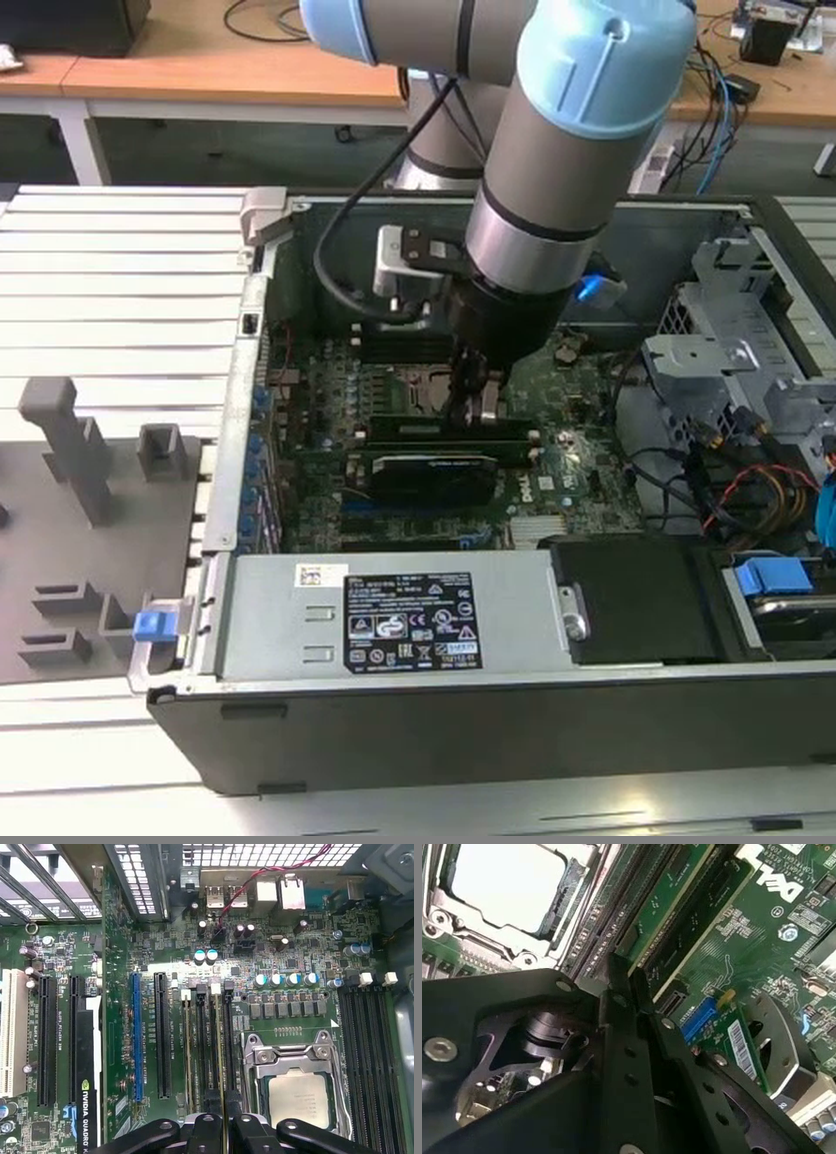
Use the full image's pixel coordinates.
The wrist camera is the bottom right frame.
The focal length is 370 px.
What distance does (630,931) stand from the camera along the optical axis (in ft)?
0.565

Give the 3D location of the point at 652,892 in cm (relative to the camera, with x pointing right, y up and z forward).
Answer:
(1.0, 4.6, 16.2)

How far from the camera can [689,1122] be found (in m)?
0.089

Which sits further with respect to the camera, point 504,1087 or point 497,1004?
point 504,1087

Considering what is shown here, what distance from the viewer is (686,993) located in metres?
0.188

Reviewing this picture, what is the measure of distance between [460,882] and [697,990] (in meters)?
0.124

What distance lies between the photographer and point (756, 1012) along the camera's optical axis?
161mm

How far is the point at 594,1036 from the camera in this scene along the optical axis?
108 mm

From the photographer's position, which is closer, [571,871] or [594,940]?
[571,871]

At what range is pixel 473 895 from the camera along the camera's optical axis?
16.0 cm

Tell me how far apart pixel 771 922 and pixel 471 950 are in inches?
5.69

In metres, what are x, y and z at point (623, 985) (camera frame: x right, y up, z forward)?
(-0.002, 0.005, 0.143)

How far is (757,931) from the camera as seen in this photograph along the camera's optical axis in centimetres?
17.3

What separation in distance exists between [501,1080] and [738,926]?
17.0 centimetres

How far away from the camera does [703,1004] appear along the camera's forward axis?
19.6 cm

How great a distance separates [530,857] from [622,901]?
43mm

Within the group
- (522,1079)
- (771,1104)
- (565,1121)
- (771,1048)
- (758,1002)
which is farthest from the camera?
(522,1079)
